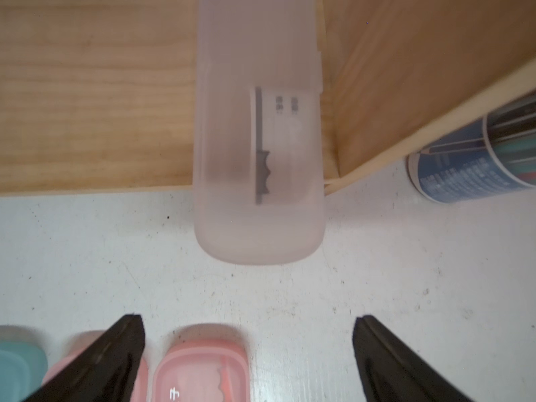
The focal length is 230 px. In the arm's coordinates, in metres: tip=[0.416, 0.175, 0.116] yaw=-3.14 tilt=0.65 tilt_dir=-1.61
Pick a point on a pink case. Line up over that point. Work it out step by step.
Pink case: at (201, 372)
Spot straight below the gripper: (249, 286)
Offset right in the picture ≈ -0.037 m
Offset up in the picture ≈ -0.059 m
Picture right, in the arm's axes = (cos(yaw), sin(yaw)) = (cos(-3.14), sin(-3.14)) = (-1.000, -0.002)
Picture up, in the arm's axes = (-sin(yaw), cos(yaw)) = (0.002, -1.000)
Move = offset right × picture right + offset up × picture up = -0.037 × (-1.000, -0.002) + (-0.059) × (0.002, -1.000) = (0.037, 0.059) m
Goal = tip + move = (0.416, 0.175) + (0.037, 0.059) = (0.453, 0.234) m
Distance to move = √(0.037² + 0.059²) = 0.070 m
Lined up before the move (within 0.02 m)? 0.070 ≥ 0.02, so no
